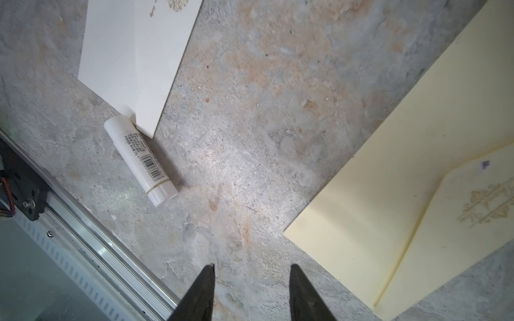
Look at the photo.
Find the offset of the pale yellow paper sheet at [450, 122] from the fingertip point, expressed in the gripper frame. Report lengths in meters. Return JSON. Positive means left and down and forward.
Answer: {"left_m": -0.129, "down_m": -0.063, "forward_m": 0.052}
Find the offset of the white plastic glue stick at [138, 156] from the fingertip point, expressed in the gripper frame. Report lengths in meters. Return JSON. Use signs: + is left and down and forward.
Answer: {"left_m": 0.102, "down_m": -0.024, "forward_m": 0.099}
